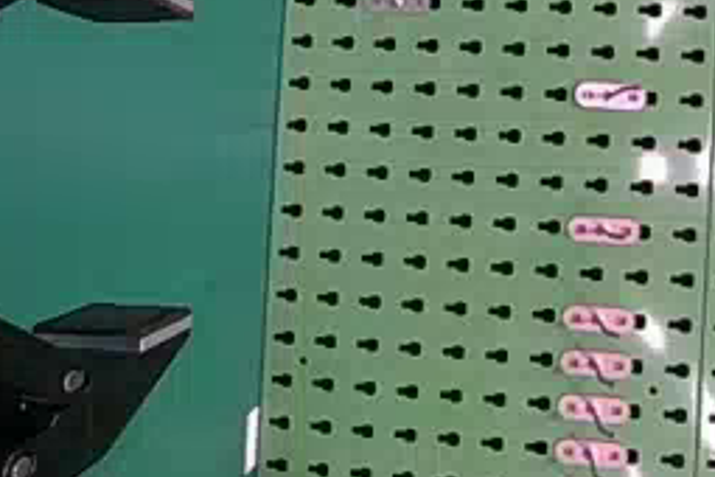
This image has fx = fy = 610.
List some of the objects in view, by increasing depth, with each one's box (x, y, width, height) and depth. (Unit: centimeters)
- pink hook plate: [555, 438, 79, 31], 69.7 cm
- pink hook plate: [561, 351, 73, 31], 69.8 cm
- pink hook plate: [558, 396, 73, 30], 69.8 cm
- pink hook plate: [564, 306, 72, 28], 69.9 cm
- pink hook plate: [566, 216, 76, 31], 70.1 cm
- pink hook plate: [575, 81, 76, 31], 70.6 cm

